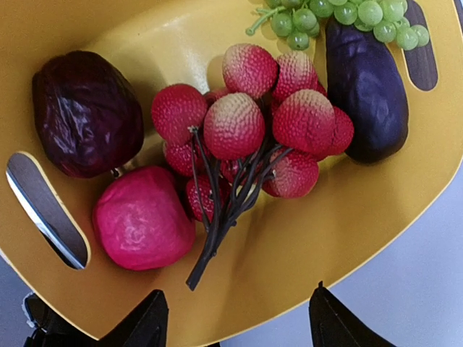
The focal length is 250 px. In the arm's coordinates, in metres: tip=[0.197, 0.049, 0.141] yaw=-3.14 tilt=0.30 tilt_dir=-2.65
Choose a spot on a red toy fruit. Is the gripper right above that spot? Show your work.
Red toy fruit: pixel (249, 68)
Going straight down, the gripper lands at: (217, 248)
Offset right in the image ≈ 0.029 m
Offset up in the image ≈ 0.100 m
Image right, in the arm's axes = (cos(yaw), sin(yaw)) = (cos(-3.14), sin(-3.14)) = (-1.000, -0.002)
Image up, in the arm's axes = (-sin(yaw), cos(yaw)) = (0.002, -1.000)
Move = offset right × image right + offset up × image up = 0.029 × (-1.000, -0.002) + 0.100 × (0.002, -1.000) = (-0.029, -0.100) m
New position = tip + move = (0.197, 0.049) + (-0.029, -0.100) = (0.168, -0.051) m
Distance to move = √((-0.029)² + (-0.100)²) = 0.104 m
Lined up (within 0.02 m)? 0.104 ≥ 0.02, so no
